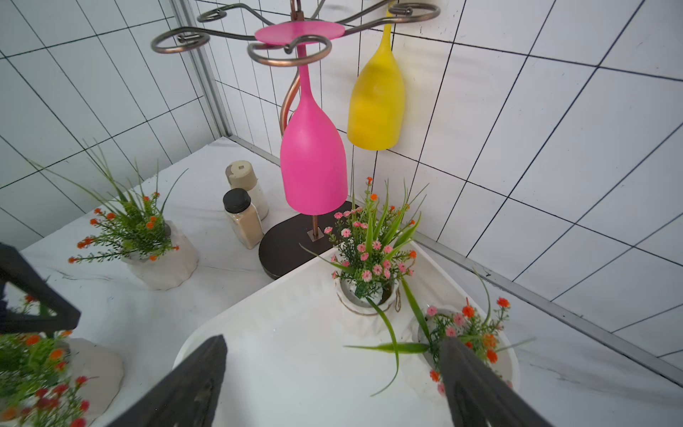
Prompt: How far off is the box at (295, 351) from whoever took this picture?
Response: About 34.5 cm from the camera.

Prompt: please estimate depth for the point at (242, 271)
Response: Maybe 43.3 cm.

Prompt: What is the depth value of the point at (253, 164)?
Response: It's about 64.1 cm away.

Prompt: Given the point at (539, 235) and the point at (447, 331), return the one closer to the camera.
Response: The point at (447, 331) is closest.

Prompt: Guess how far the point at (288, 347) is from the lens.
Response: Approximately 34.8 cm.

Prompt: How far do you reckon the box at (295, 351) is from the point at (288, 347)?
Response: I'd say 1.1 cm.

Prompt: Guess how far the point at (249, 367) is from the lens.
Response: The depth is 33.3 cm.

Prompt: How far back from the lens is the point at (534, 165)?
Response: Looks like 30.3 cm.

